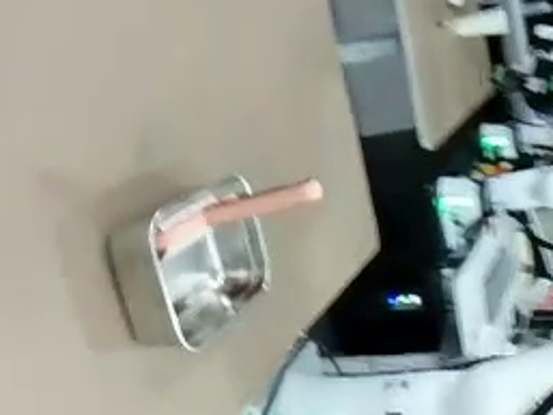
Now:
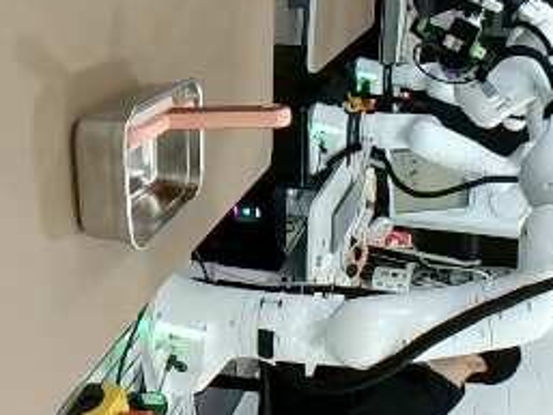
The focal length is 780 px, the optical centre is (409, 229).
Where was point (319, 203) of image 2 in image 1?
[466, 276]
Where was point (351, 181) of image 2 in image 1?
[498, 249]
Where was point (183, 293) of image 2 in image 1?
[310, 390]
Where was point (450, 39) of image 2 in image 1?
[533, 81]
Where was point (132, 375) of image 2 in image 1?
out of view
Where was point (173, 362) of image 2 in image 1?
out of view
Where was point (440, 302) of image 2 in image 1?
out of view
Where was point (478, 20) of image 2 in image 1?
out of view
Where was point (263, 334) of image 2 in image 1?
out of view
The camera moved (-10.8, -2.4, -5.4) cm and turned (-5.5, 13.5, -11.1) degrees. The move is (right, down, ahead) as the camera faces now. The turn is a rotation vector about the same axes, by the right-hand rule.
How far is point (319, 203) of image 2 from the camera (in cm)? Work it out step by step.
Same point in image 1: (466, 276)
Lens distortion: small
Corrected for the turn = (466, 276) rotated by (5.5, -13.5, 11.1) degrees = (279, 194)
Parallax in x = 279 - 319 = -40 px
Pixels from centre = 279 - 409 = -130 px
Depth = (focal length * move right - pixels from centre * move ahead) / parallax = (780 * (-10.8) - (-130) * (-5.4)) / (-40) = (-8424 - 702) / (-40) = -9126 / (-40) = 228.2 cm
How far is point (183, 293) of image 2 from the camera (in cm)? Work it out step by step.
Same point in image 1: (310, 390)
Lens distortion: too large to triangulate
Depth ~ 119.9 cm
